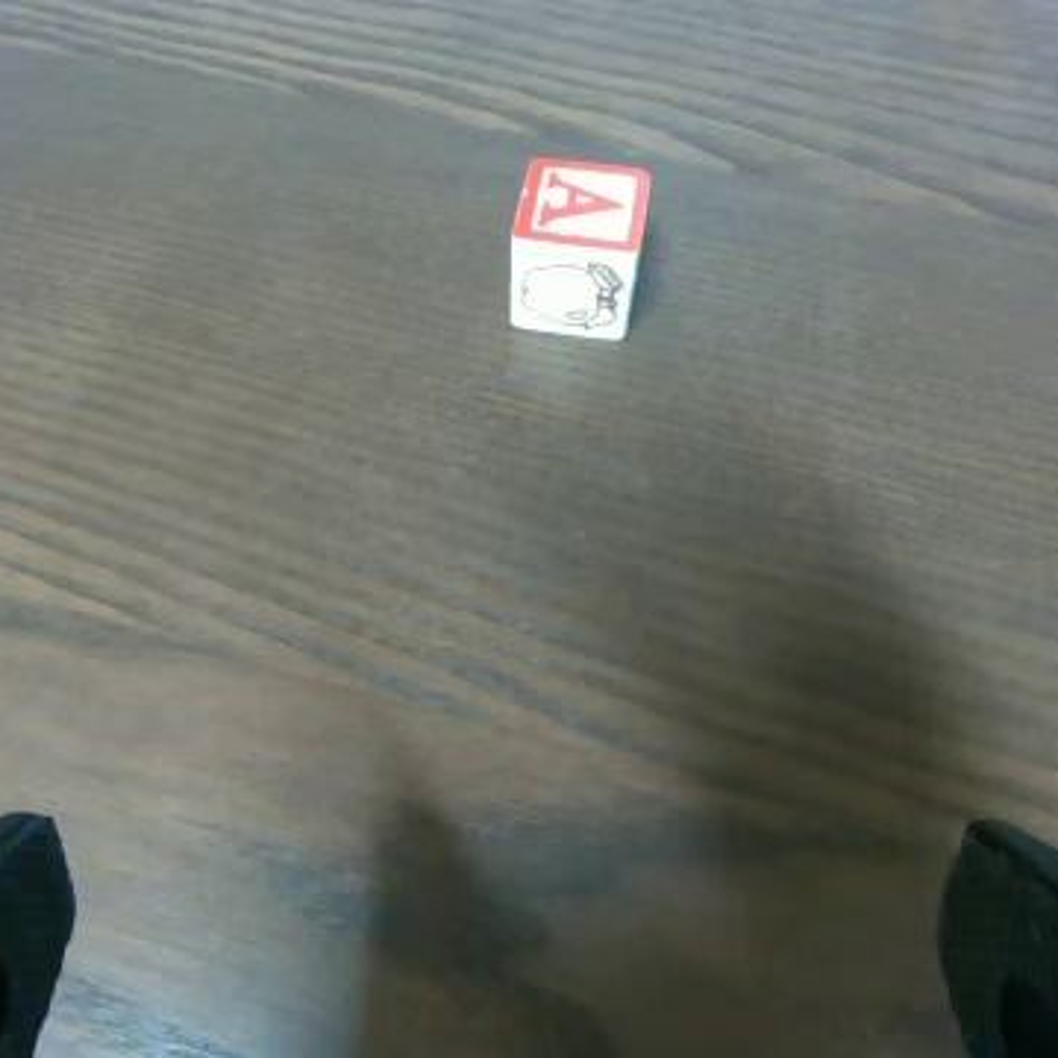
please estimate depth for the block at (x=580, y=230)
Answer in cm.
22.4
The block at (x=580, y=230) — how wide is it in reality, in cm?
3.0
